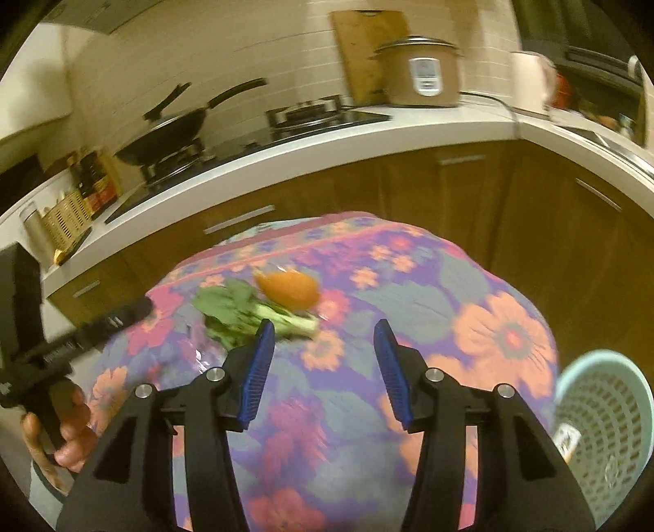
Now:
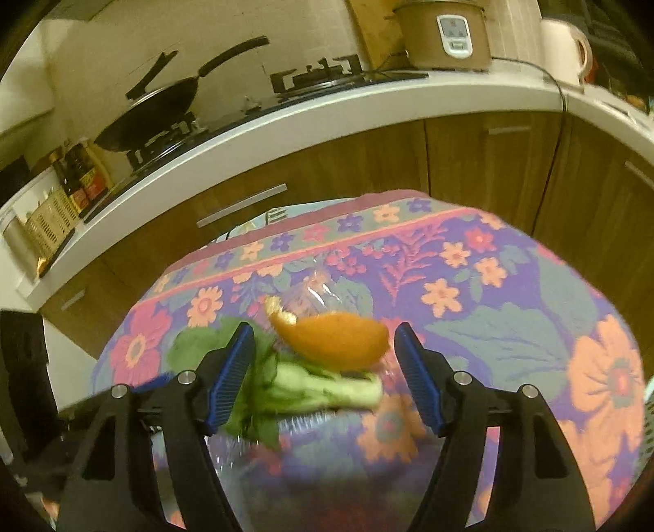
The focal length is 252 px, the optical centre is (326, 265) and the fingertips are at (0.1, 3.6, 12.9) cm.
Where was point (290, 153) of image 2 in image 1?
[277, 182]
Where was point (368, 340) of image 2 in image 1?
[307, 292]
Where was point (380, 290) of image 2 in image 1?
[327, 274]
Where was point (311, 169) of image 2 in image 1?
[293, 195]
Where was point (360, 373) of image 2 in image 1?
[305, 314]
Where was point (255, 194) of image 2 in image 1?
[250, 212]
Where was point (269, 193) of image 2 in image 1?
[261, 211]
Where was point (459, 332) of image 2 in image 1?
[373, 298]
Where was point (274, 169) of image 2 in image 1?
[265, 194]
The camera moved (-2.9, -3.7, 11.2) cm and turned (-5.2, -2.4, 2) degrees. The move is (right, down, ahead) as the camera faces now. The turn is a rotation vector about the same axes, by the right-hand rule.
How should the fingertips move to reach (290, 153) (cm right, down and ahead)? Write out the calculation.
In image 1: (277, 182)
Lens distortion: small
Without the rotation = (277, 182) rotated by (5.2, 2.4, -2) degrees = (283, 158)
Shift in x = 283 - 290 = -7 px, too small to triangulate
Depth by eye ≈ 30.8 cm
Right of the camera ≈ -4.8 cm
Down from the camera ≈ -14.9 cm
From the fingertips = (right, down, depth) - fingertips = (-4.8, -14.9, 30.8) - (0.1, 3.6, 12.9) = (-4.9, -18.5, 17.9) cm
If I closed now, would that point be between the fingertips? no
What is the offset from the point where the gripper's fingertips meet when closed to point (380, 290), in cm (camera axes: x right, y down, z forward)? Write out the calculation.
In image 1: (327, 274)
Lens distortion: small
Without the rotation = (327, 274) rotated by (5.2, 2.4, -2) degrees = (337, 251)
Shift in x = 337 - 380 = -43 px
Pixels from centre = 337 - 326 = 11 px
Depth = (focal length * move right - pixels from centre * move ahead) / shift = (252 * (-2.9) - 11 * 11.2) / (-43) = (-730.8 - 123.2) / (-43) = -854 / (-43) = 19.9 cm
Right of the camera = (x - centre x) * depth / focal length = (380 - 326) * 19.9 / 252 = 4.3 cm
Down from the camera = (y - centre y) * depth / focal length = (290 - 265) * 19.9 / 252 = 2.0 cm
From the fingertips = (right, down, depth) - fingertips = (4.3, 2.0, 19.9) - (0.1, 3.6, 12.9) = (4.2, -1.6, 7.0) cm
If I closed now, would that point be between the fingertips? no
